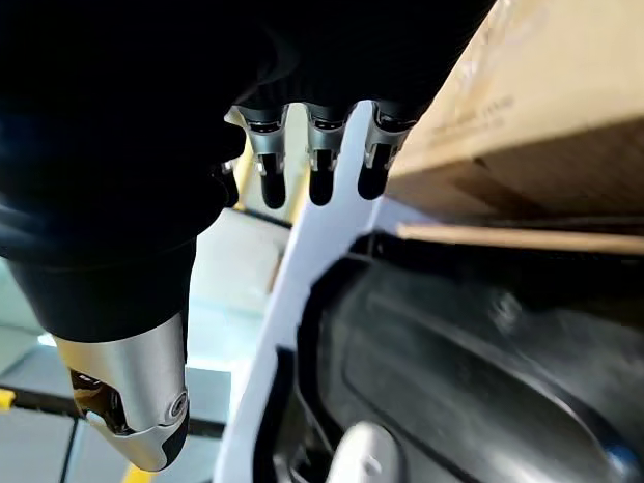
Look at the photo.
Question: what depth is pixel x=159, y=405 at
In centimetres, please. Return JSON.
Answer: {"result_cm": 7.9}

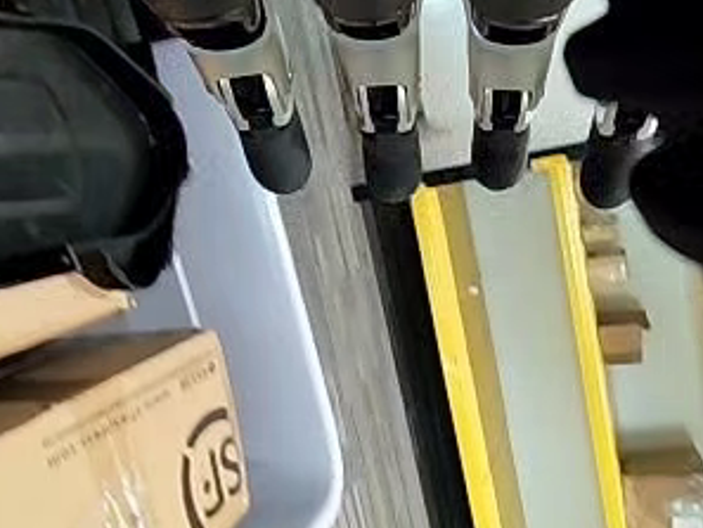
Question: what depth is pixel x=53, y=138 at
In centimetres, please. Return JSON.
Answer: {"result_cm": 39.2}

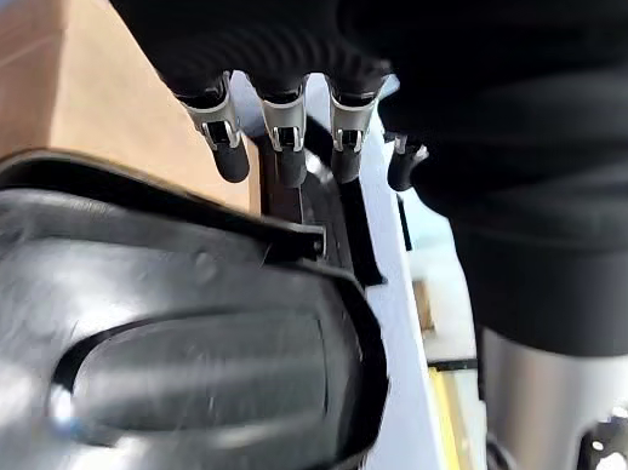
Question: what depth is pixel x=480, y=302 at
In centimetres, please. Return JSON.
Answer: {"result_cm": 6.7}

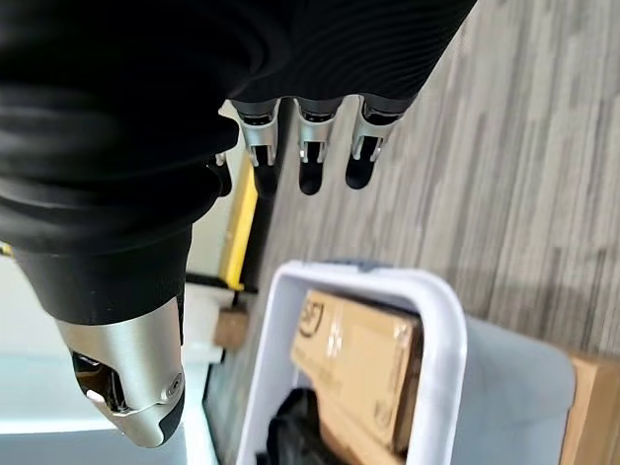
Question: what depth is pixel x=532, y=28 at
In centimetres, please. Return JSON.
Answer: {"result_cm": 67.7}

